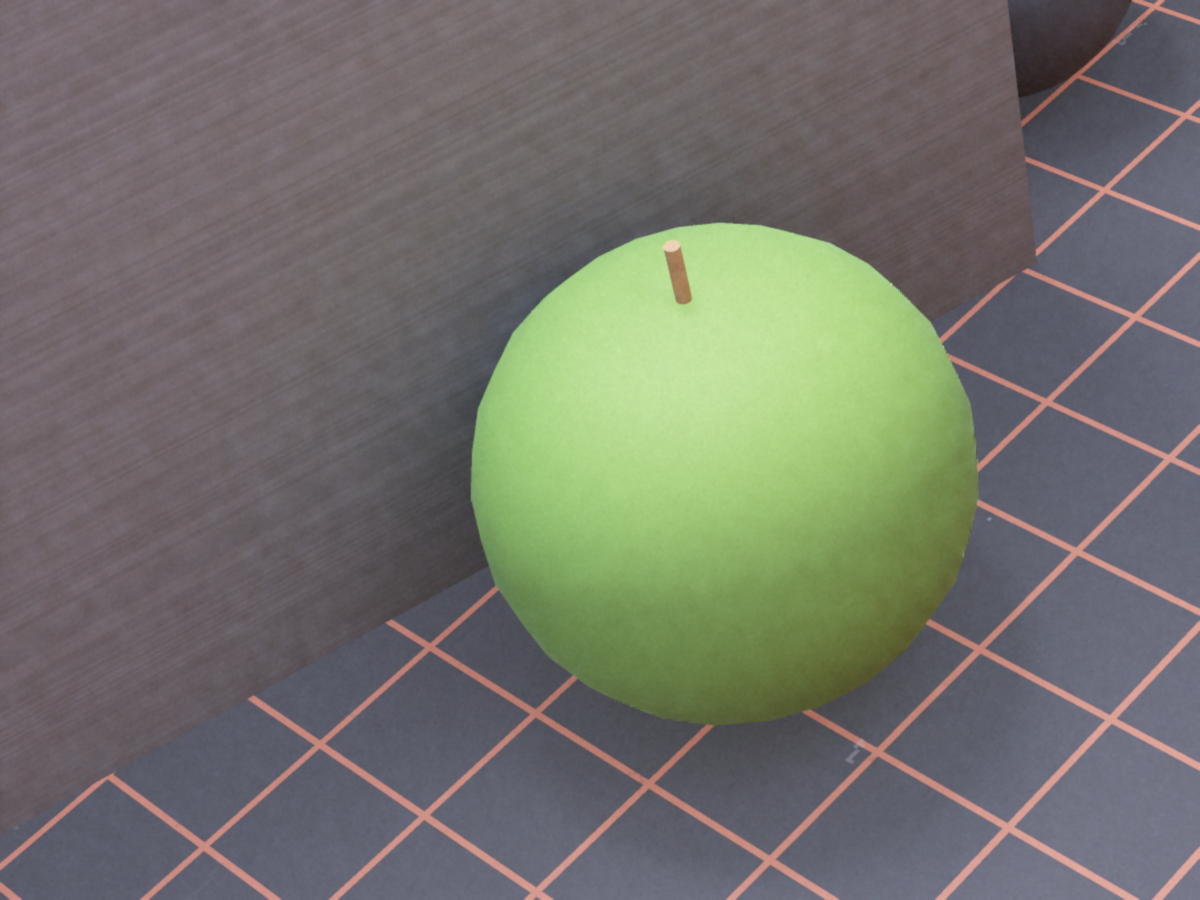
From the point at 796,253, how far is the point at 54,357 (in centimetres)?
11.1

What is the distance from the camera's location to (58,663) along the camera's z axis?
442 mm

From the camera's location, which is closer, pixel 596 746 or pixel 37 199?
pixel 37 199

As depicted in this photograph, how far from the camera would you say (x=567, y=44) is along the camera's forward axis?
1.396 feet

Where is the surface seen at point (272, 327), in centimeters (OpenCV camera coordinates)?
(-5.0, -1.9, 42.7)

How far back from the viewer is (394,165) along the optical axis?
16.60 inches

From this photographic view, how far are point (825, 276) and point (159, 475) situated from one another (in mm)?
107

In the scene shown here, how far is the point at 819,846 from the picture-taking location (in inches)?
16.59

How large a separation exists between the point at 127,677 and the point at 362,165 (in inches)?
3.73

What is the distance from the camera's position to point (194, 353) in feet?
1.384

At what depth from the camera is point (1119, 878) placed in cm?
40.7

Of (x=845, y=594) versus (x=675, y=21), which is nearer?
(x=845, y=594)

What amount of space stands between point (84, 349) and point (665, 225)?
100mm

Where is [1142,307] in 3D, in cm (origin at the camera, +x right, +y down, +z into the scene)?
(9.6, -2.5, 49.3)

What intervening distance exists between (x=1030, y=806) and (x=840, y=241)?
11.0cm

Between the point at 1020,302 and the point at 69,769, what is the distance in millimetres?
185

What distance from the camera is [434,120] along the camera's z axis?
0.421 m

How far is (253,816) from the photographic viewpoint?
448mm

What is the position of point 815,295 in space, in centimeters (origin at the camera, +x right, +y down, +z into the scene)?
(3.1, -2.3, 40.7)

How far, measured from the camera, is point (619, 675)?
41.2 cm
